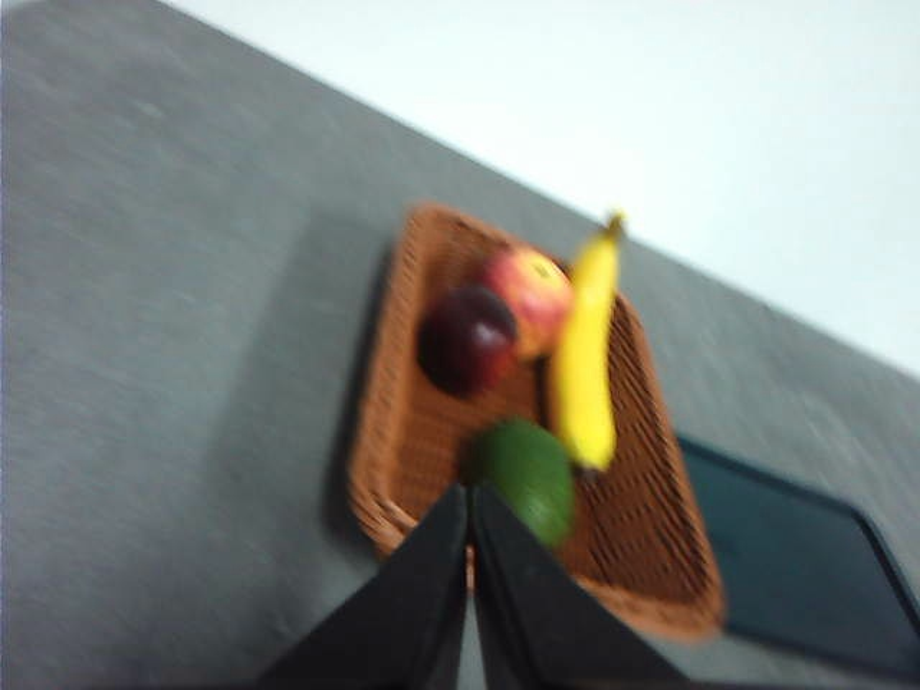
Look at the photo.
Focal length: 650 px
the wicker basket @ (637, 549) alignment move from the tool axis: 91mm to the right / 161mm down
the banana @ (582, 423) side relative to gripper (left/right): Right
the dark red fruit @ (467, 337) ahead of fingertips along the gripper's axis: 252mm
the banana @ (582, 423) distance along gripper axis: 249mm
